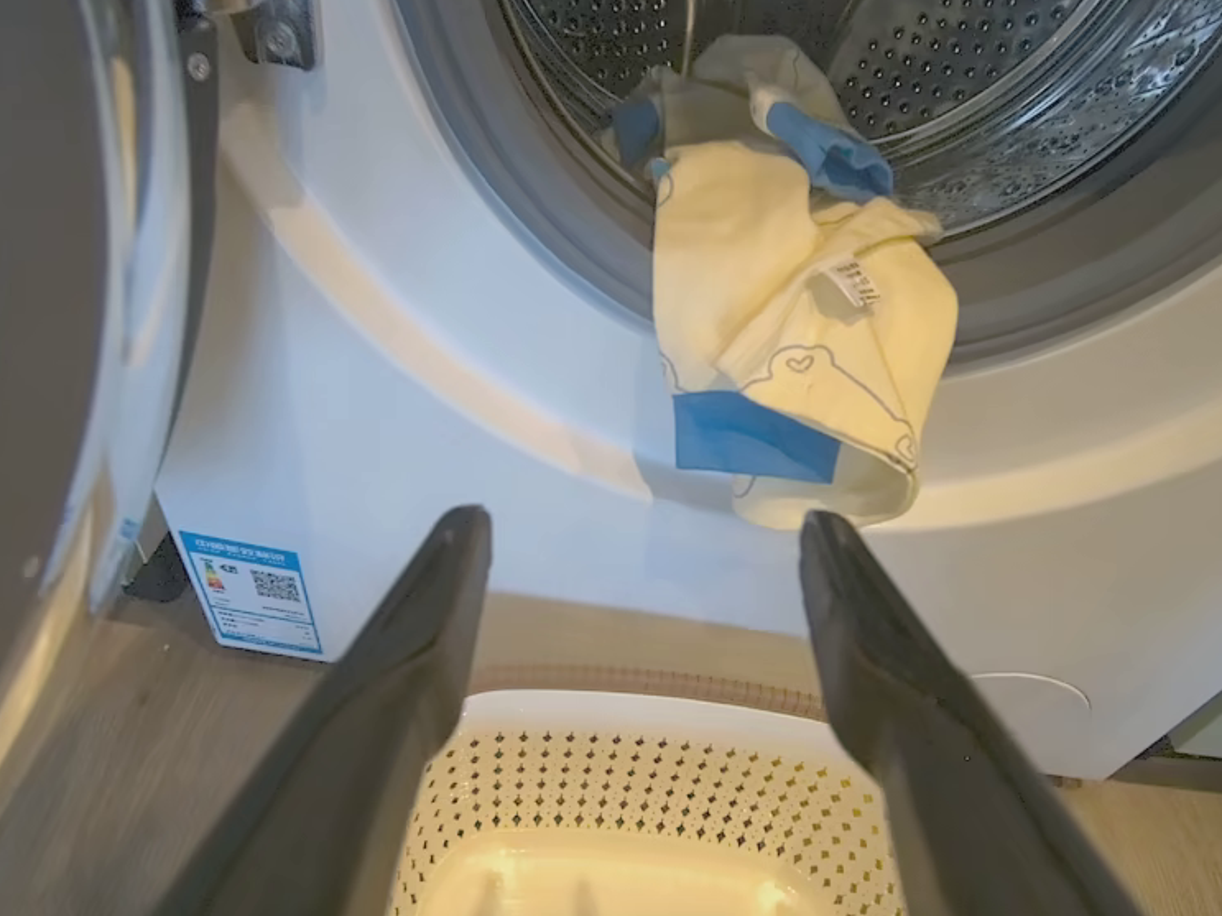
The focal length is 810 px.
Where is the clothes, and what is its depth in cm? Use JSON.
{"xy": [783, 316], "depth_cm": 29.0}
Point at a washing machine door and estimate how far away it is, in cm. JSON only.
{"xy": [20, 336], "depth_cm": 16.2}
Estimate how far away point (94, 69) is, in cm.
11.4
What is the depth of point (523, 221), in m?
0.302
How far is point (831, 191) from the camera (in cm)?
33.8
